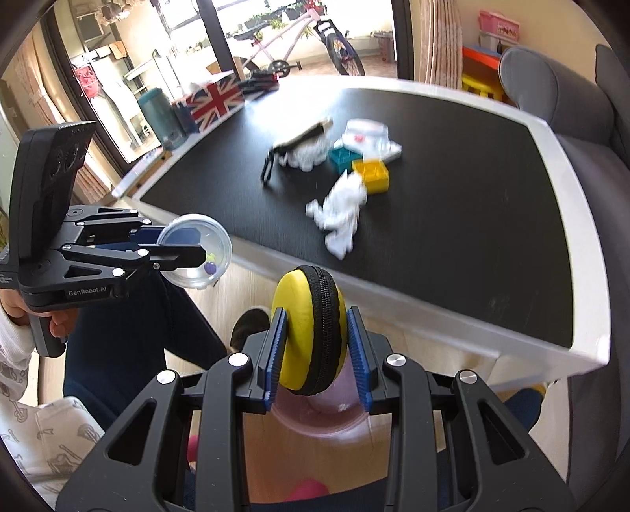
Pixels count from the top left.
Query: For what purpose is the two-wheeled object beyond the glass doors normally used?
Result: Riding from place to place
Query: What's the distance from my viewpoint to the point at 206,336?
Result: 0.404 meters
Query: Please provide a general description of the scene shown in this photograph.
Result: The photograph shows an indoor room in which a gripper in the foreground holds a round yellow and black case, while a second hand-held gripper on the left holds a clear plastic cup. A table with a dark top and a white border carries crumpled white tissues, small coloured blocks and other items. A grey sofa stands on the right, and a bicycle is visible through the glass doors in the background.
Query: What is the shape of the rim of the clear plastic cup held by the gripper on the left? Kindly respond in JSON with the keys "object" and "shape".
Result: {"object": "clear plastic cup rim", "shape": "round"}
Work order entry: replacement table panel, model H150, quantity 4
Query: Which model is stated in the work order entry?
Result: H150
